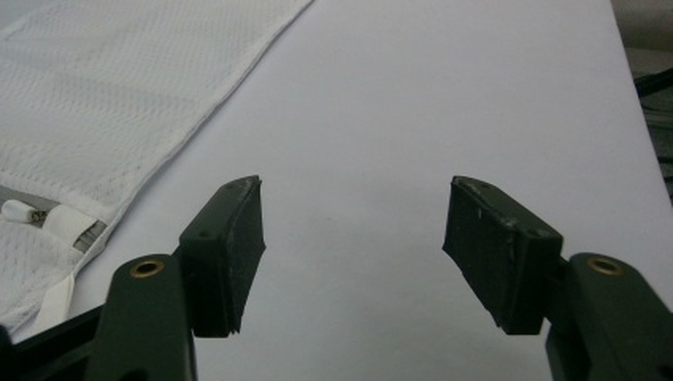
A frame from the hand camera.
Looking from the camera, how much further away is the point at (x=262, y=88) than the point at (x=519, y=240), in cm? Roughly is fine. 18
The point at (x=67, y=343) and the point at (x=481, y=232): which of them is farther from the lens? point at (x=481, y=232)
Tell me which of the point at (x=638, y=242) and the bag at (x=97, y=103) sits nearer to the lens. point at (x=638, y=242)
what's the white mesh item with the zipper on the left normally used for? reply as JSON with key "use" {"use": "holding items, such as delicate laundry in the wash"}
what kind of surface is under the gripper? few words a plain, flat white surface
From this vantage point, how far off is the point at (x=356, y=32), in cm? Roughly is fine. 29
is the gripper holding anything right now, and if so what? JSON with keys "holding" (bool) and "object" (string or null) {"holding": false, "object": null}
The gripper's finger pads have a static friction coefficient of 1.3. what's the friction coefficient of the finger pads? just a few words 1.3 (static)
